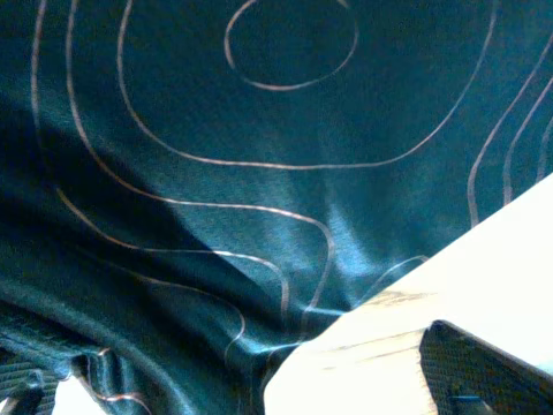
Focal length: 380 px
| forward gripper travel left to the fabric at (176, 171) | 1.0 cm. |
| the fabric at (176, 171) side relative to gripper (left/right) | Left. |
| up/down move to align with the fabric at (176, 171) (tool frame) | Up by 4.2 cm. |
